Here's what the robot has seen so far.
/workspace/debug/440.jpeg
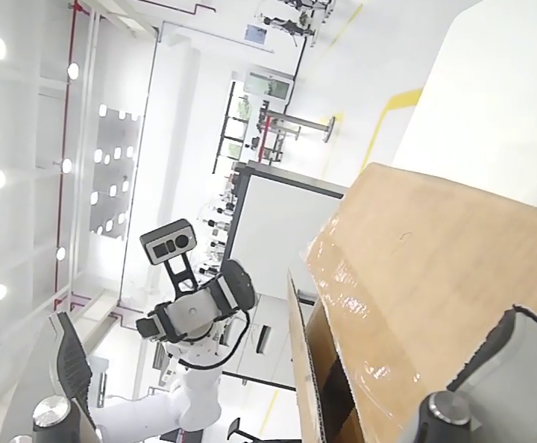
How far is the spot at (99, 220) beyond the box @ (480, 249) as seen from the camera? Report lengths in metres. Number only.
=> 5.70
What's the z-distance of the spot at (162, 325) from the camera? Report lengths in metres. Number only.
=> 0.41
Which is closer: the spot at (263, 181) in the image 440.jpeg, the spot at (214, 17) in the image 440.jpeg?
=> spot at (263, 181) in the image 440.jpeg
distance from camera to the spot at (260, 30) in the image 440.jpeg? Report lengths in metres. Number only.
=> 5.14
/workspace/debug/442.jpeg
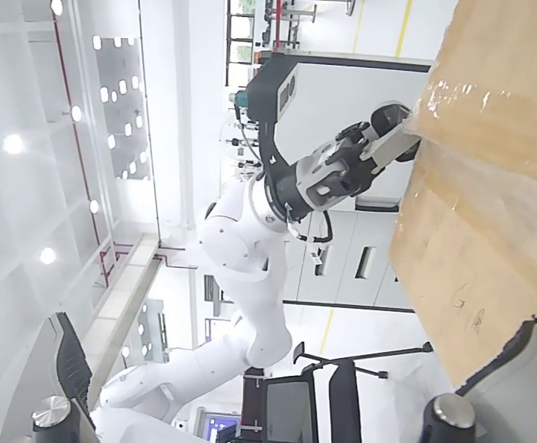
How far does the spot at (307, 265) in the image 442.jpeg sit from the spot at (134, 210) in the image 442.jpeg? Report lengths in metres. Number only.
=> 5.53
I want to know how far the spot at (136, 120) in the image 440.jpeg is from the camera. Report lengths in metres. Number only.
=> 5.54
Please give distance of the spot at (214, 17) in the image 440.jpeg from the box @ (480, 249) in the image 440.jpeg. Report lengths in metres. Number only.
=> 5.70
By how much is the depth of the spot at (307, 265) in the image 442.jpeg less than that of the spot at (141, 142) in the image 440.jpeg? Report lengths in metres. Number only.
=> 4.52
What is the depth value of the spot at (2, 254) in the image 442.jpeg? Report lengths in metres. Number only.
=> 3.70
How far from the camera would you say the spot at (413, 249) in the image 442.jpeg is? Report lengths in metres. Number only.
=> 0.32
